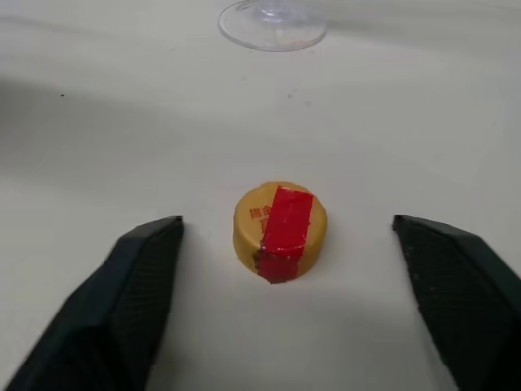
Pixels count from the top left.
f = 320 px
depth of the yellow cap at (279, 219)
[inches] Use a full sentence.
From where the picture was taken, the yellow cap at (279, 219) is about 3.6 inches away.

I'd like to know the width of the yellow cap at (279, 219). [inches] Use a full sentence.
The yellow cap at (279, 219) is approximately 1.0 inches in width.

